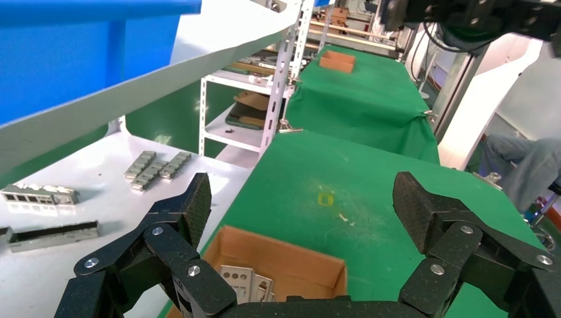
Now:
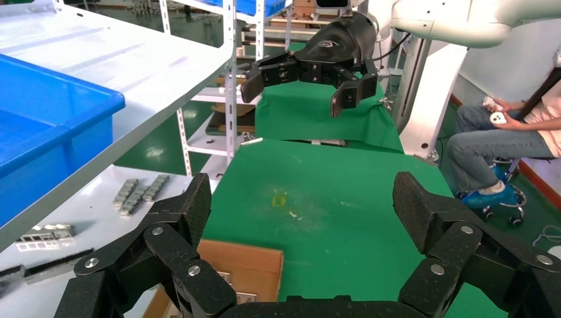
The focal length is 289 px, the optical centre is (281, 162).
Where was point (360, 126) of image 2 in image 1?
[398, 137]
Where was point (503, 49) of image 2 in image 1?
[540, 85]
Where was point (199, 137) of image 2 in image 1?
[218, 125]
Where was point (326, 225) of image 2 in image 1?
[384, 237]
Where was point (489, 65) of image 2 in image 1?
[521, 100]
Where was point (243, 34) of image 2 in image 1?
hidden
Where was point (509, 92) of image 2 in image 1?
[541, 128]
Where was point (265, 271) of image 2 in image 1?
[316, 284]
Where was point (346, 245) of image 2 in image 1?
[410, 265]
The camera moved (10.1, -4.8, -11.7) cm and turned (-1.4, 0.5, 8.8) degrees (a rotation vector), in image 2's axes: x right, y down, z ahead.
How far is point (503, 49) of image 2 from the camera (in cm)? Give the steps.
In image 1: (540, 85)
Lens distortion: small
Corrected for the turn = (540, 85) rotated by (1.4, -0.5, -8.8) degrees = (522, 39)
Shift in x = 522 − 503 = 19 px
Pixels from centre = 522 − 281 = 241 px
Depth = (focal length × move right − pixels from centre × move ahead) ÷ shift = (289 × 10.1 − 241 × (-11.7)) ÷ 19 = (2918.9 − (-2819.7)) ÷ 19 = 5738.6 ÷ 19 = 302.0 cm
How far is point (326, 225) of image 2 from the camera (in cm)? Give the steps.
In image 1: (384, 237)
Lens distortion: small
Corrected for the turn = (384, 237) rotated by (1.4, -0.5, -8.8) degrees = (390, 213)
Shift in x = 390 − 326 = 64 px
Pixels from centre = 390 − 281 = 109 px
Depth = (focal length × move right − pixels from centre × move ahead) ÷ shift = (289 × 10.1 − 109 × (-11.7)) ÷ 64 = (2918.9 − (-1275.3)) ÷ 64 = 4194.2 ÷ 64 = 65.5 cm
